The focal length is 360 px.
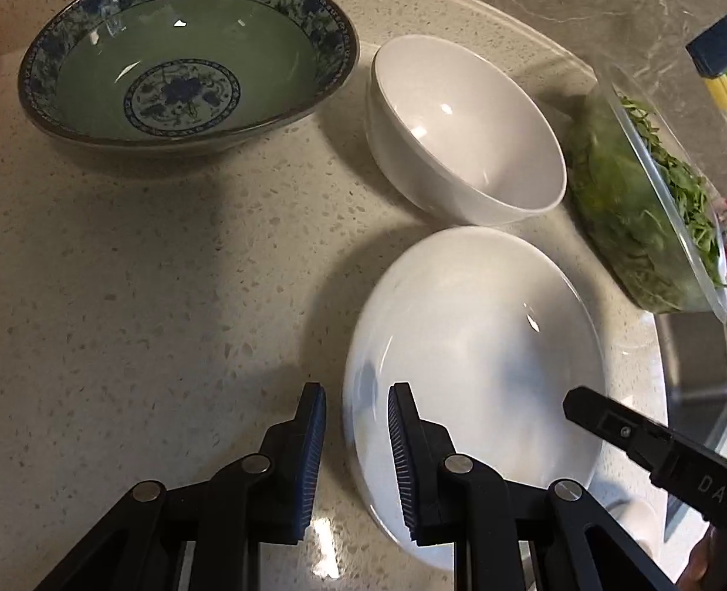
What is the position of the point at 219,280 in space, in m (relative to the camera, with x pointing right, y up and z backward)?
(-0.055, 0.006, -0.130)

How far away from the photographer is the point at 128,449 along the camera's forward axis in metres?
0.10

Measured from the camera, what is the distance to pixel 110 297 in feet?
0.37

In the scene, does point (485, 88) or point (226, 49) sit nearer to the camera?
point (226, 49)

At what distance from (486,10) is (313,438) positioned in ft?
0.79

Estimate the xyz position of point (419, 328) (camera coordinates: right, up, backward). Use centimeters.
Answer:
(2.4, -1.4, -15.4)

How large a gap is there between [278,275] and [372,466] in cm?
8.1

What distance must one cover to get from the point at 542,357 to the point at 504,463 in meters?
0.06

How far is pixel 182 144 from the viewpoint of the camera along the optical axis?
0.10 meters

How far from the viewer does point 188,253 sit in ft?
0.42

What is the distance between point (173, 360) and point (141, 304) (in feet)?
0.08

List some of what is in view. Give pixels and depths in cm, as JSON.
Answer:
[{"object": "green bowl", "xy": [189, 54], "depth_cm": 14.9}, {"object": "white bowl", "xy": [466, 134], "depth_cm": 20.1}]

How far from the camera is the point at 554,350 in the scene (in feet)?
0.57

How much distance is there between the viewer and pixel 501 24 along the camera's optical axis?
0.558ft

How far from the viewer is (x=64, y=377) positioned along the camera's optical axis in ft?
0.32

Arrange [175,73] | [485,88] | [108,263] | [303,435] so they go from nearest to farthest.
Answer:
1. [303,435]
2. [108,263]
3. [175,73]
4. [485,88]

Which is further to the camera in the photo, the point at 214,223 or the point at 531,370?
the point at 531,370

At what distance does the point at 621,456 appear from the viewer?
0.622 feet
